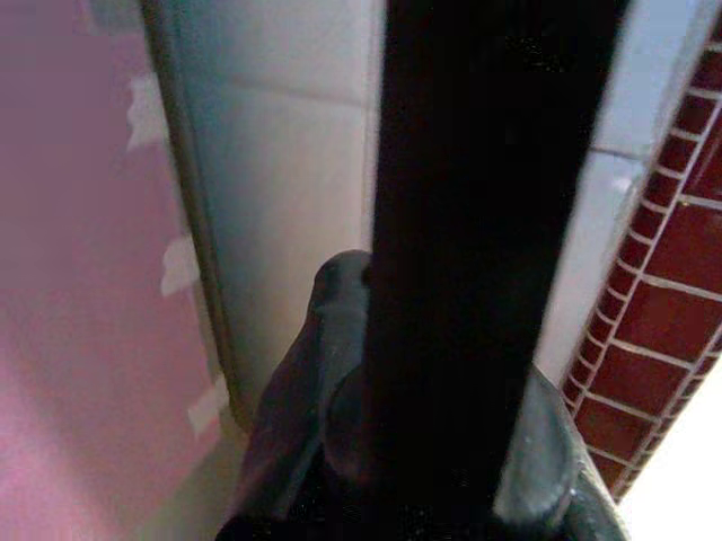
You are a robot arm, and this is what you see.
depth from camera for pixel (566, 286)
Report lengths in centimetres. 28.6 centimetres.
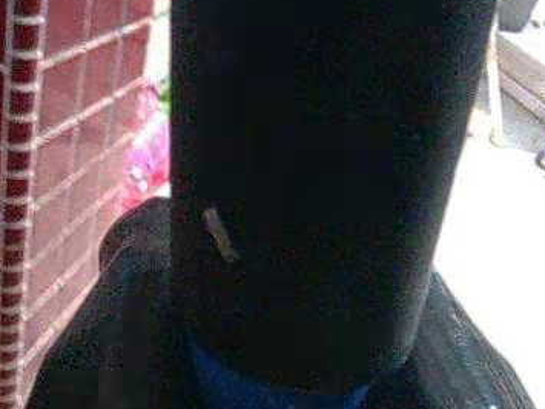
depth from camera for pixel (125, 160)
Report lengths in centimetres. 49.7 centimetres.
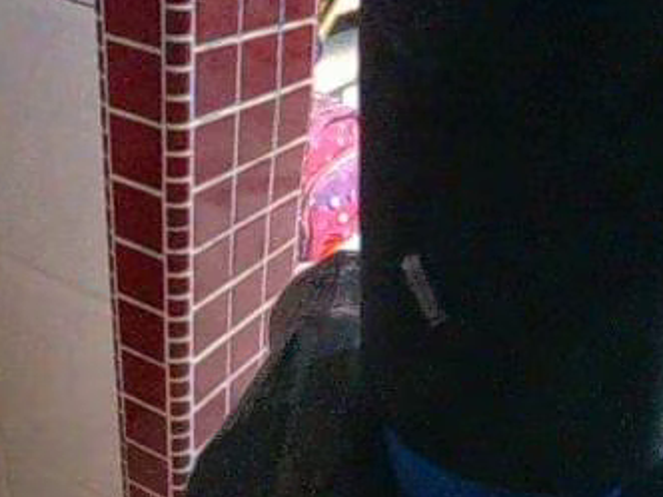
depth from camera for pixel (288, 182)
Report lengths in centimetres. 65.9 centimetres.
